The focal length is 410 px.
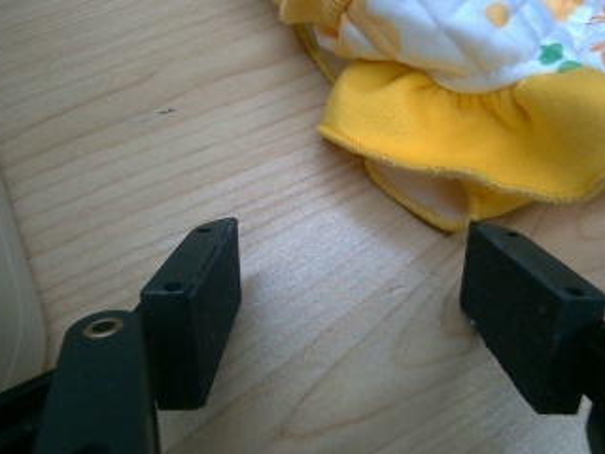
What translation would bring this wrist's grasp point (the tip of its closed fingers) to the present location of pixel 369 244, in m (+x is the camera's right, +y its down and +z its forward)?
(0.007, -0.003, 0.002)

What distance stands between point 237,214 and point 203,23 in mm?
93

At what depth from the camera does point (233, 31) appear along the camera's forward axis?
6.42 inches

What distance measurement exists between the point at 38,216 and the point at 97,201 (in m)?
0.017

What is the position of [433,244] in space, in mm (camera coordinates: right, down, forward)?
(37, 5, 115)

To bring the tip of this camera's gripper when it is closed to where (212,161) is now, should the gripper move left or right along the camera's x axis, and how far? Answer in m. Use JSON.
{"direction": "left", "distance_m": 0.041}

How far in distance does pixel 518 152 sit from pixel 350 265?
0.052 meters

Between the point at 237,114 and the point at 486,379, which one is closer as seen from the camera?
the point at 486,379

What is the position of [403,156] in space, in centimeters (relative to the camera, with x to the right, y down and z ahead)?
(2.7, -1.9, 10.9)

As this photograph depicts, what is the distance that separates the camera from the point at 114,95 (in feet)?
0.479

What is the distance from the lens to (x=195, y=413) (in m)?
0.094

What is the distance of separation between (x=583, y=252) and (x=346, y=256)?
0.067 metres

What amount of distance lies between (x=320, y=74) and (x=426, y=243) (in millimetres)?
75

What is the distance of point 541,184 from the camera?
0.309ft

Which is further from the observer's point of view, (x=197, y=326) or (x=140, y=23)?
(x=140, y=23)

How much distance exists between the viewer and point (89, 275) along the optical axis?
11.2cm

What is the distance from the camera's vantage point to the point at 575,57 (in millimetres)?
104

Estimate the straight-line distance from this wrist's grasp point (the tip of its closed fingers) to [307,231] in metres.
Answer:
0.013

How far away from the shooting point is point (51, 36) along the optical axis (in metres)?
0.163

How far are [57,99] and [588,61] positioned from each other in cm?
16.7

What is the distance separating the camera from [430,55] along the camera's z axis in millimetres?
107

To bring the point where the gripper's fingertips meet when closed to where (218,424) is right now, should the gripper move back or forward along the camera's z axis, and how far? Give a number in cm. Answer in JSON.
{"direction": "back", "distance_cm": 2.0}

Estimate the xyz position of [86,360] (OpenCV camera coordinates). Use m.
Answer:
(-0.030, 0.018, 0.057)

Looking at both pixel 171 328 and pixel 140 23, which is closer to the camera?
pixel 171 328

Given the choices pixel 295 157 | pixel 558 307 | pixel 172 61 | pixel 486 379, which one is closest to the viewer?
pixel 558 307

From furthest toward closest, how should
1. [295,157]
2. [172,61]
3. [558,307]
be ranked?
[172,61] → [295,157] → [558,307]

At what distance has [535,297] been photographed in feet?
0.221
